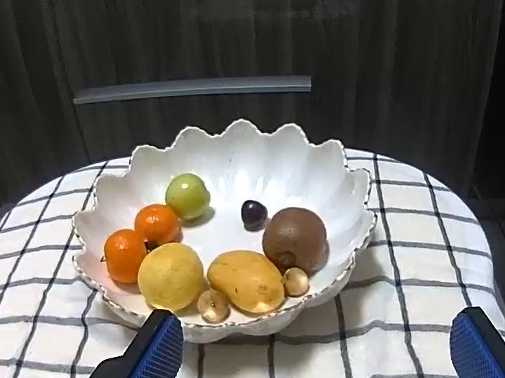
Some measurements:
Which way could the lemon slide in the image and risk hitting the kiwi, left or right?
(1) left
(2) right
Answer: 2
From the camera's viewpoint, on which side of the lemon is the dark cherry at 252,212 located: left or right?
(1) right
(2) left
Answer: 1
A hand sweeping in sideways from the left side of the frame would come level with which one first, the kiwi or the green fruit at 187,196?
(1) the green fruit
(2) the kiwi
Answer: 1
